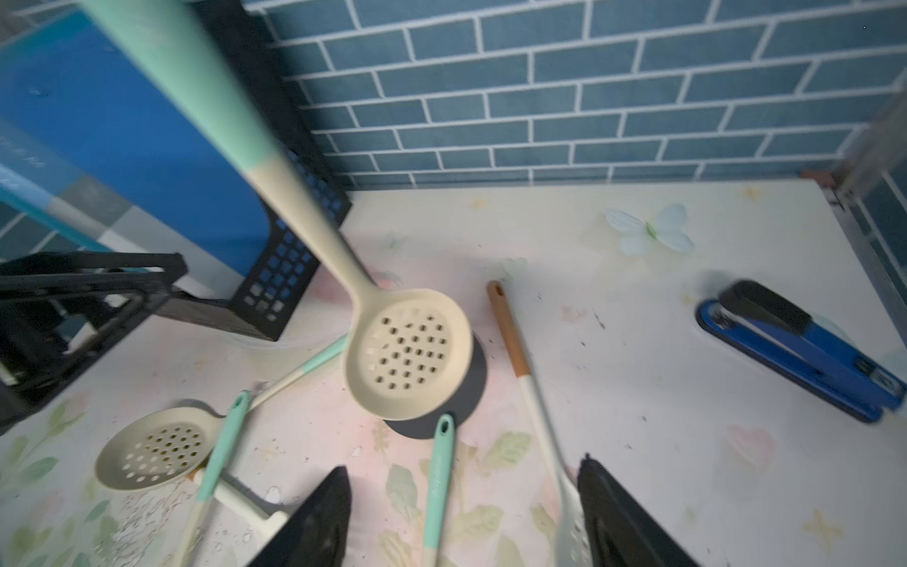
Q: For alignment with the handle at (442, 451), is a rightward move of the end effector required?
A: no
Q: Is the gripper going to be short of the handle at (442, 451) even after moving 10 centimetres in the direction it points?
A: yes
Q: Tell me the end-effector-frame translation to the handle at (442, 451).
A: left 1.8 centimetres, down 19.5 centimetres and forward 16.4 centimetres
